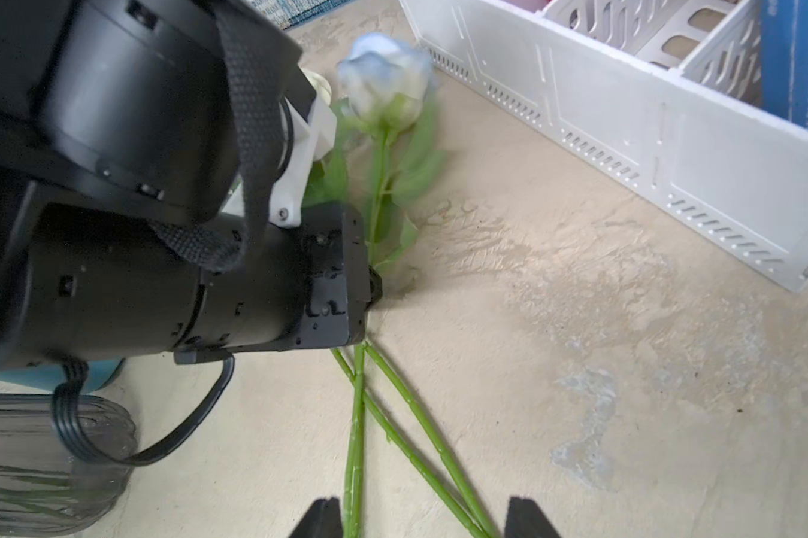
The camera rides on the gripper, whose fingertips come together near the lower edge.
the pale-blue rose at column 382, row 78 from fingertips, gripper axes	left: 1.2 inches; up: 3.5 inches; forward: 10.6 inches
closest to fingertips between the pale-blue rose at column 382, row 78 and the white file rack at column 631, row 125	white file rack
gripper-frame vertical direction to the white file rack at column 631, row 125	up
